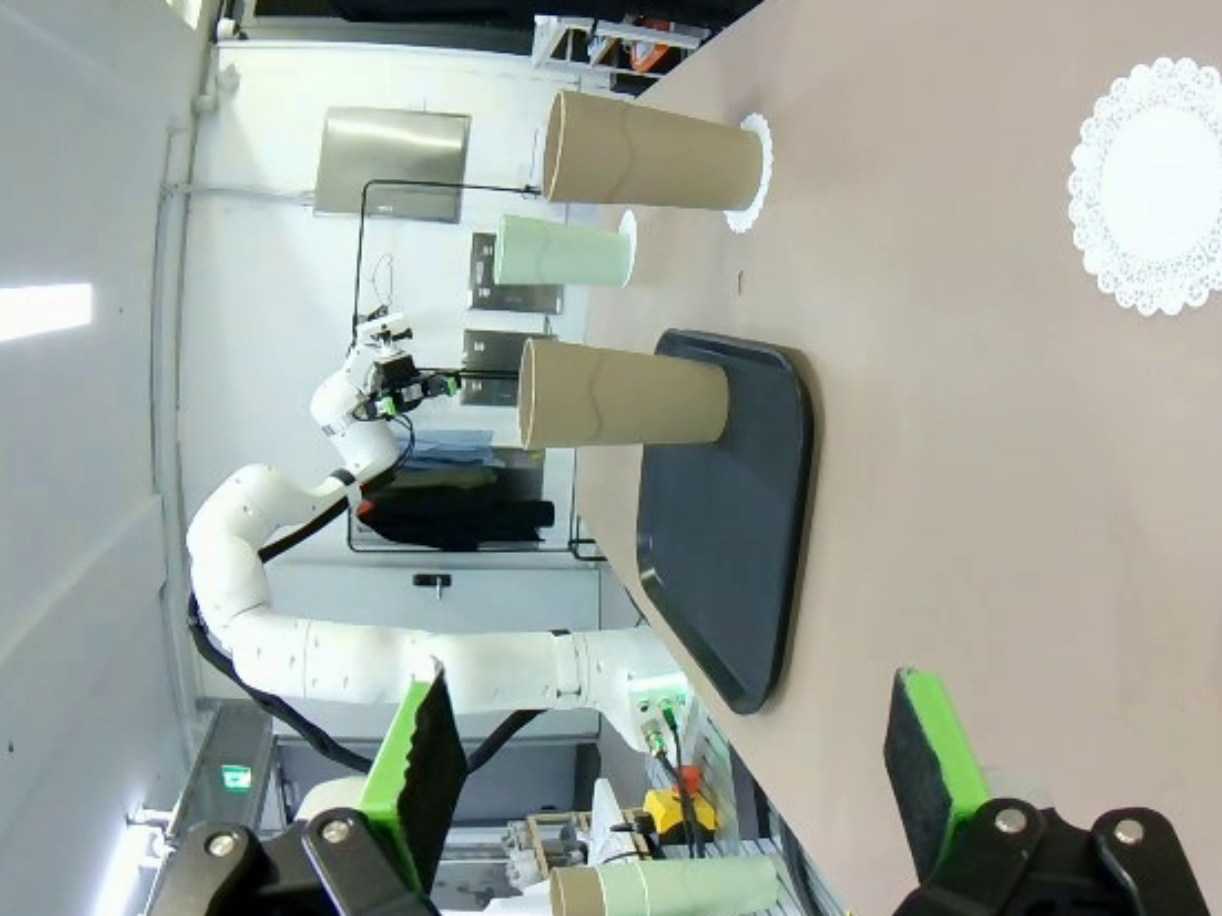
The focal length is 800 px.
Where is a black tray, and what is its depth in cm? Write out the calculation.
Position in the image: (719, 504)
Edge pixels: (702, 668), (741, 340)
Span in the image = sqrt((741 - 702)^2 + (668 - 340)^2) = 330 px
Real span: about 26.2 cm
Depth = focal length * real span / span in the image = 800 * 26.2 / 330 = 63.5 cm
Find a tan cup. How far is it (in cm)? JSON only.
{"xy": [611, 149], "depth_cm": 53.3}
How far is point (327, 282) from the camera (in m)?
3.906
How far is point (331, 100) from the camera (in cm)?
367.2
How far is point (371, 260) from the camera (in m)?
3.951
